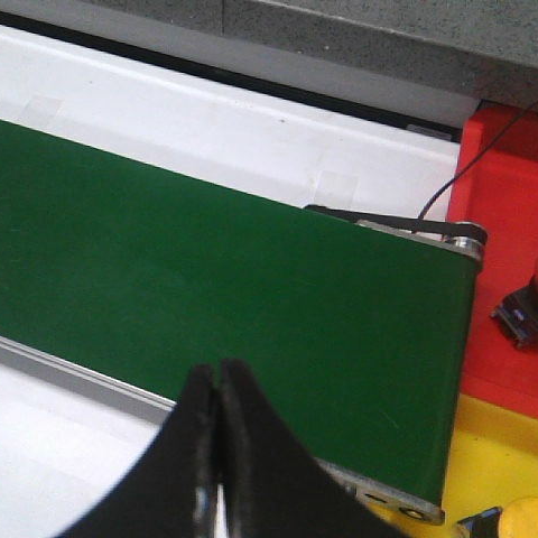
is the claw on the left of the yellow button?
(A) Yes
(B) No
(A) Yes
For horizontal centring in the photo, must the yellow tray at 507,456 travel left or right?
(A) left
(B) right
(A) left
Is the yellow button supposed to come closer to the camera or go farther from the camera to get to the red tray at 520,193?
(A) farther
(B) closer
(A) farther
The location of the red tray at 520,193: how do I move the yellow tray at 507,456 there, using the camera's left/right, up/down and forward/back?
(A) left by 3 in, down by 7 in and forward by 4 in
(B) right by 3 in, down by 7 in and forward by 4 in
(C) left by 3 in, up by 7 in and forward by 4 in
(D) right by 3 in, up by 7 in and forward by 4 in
(D) right by 3 in, up by 7 in and forward by 4 in
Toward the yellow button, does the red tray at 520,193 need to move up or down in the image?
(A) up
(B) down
(B) down
